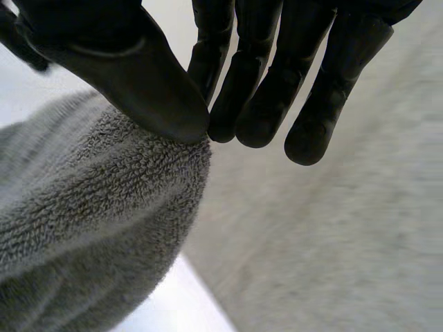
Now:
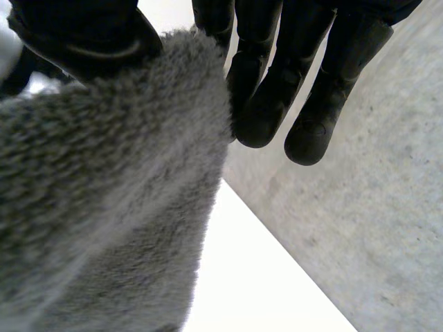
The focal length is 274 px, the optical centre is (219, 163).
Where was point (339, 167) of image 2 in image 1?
[321, 257]
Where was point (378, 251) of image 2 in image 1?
out of view
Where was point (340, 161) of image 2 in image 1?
[322, 249]
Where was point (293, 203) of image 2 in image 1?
[268, 299]
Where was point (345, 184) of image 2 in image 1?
[328, 279]
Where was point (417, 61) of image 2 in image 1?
[398, 136]
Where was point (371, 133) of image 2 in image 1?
[355, 217]
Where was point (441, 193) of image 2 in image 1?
out of view
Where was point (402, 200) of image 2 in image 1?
[402, 306]
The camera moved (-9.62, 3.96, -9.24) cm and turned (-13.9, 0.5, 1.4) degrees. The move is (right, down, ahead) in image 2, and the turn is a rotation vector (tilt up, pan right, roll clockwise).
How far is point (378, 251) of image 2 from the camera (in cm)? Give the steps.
Same point in image 1: out of view, so can't triangulate
Depth ≈ 65.5 cm
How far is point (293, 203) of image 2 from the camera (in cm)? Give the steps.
Same point in image 1: (268, 299)
Lens distortion: small
Without the rotation = (268, 299) rotated by (13.9, -0.5, -1.4) degrees = (264, 223)
Disparity in x = 264 - 293 = -29 px
Pixels from centre = 264 - 219 = 45 px
Depth = (focal length * move right - pixels from centre * move ahead) / disparity = (274 * (-9.62) - 45 * (-9.24)) / (-29) = (-2635.88 - (-415.8)) / (-29) = -2220.08 / (-29) = 76.6 cm
